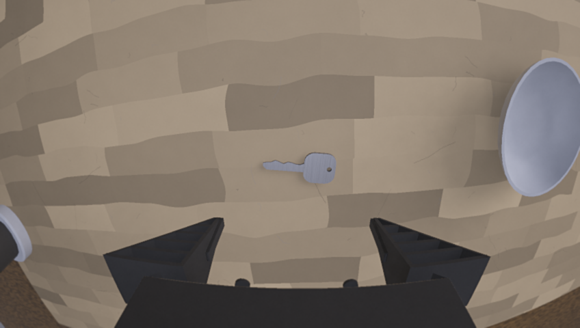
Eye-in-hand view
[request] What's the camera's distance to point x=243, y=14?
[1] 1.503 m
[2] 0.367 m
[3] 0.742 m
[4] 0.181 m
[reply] 4
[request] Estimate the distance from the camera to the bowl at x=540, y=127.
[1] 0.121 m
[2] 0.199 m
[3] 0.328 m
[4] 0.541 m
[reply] 2
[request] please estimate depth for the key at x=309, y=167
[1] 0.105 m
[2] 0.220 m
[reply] 2
